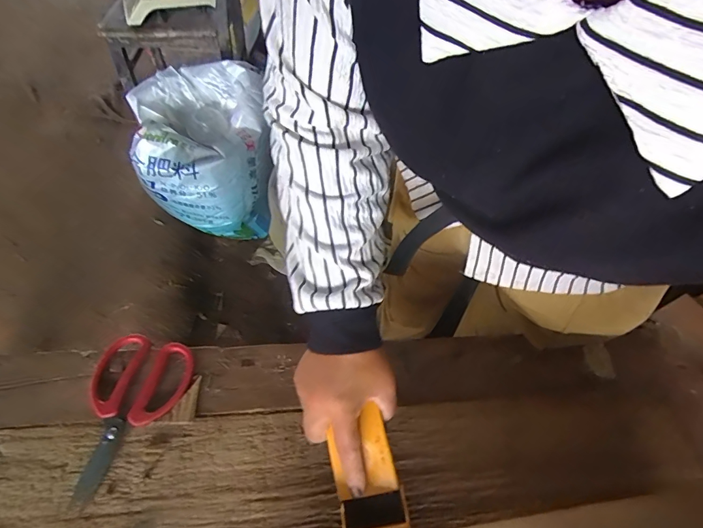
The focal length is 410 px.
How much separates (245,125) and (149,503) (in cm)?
106.5

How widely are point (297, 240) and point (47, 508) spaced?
1.184 feet

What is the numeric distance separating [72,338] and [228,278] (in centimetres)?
48.7

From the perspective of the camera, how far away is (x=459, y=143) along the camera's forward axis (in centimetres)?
22.9

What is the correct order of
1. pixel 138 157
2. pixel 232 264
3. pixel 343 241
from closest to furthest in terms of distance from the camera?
pixel 343 241, pixel 138 157, pixel 232 264

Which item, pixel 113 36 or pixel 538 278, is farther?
pixel 113 36

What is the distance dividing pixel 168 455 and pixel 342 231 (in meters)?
0.315

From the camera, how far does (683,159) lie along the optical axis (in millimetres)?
144

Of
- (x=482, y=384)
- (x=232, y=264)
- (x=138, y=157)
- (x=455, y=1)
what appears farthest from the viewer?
(x=232, y=264)

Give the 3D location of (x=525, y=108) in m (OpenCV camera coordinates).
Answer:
(0.080, -0.071, 0.188)

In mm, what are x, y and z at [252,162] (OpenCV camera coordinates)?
(-294, -303, 1224)

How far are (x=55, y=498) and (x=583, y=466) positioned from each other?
58.8 centimetres

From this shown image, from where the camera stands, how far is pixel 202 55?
198.2 centimetres

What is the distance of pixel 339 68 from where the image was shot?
0.923 ft

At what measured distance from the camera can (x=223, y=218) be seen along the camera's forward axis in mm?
1280

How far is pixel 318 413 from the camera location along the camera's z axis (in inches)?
14.89

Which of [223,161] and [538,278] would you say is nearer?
[538,278]

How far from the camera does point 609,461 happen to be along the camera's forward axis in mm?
510

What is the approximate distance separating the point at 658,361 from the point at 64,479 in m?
0.772

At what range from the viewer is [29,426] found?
1.461 feet

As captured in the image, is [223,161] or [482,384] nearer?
[482,384]

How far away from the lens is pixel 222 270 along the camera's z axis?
1.406 metres

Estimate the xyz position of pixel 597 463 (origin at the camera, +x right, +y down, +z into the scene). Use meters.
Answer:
(0.305, 0.247, 0.507)
